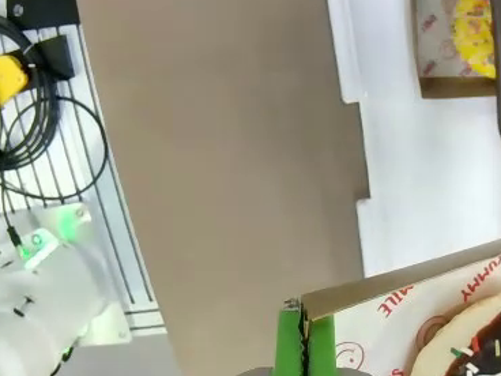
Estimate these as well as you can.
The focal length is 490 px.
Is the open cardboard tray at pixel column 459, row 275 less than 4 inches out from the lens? nope
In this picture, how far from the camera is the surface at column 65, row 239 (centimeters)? 69 centimeters
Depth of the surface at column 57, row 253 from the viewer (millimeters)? 661 millimeters
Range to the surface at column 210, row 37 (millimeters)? 457 millimeters
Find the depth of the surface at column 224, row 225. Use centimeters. 52 centimeters
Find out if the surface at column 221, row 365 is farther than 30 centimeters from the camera yep
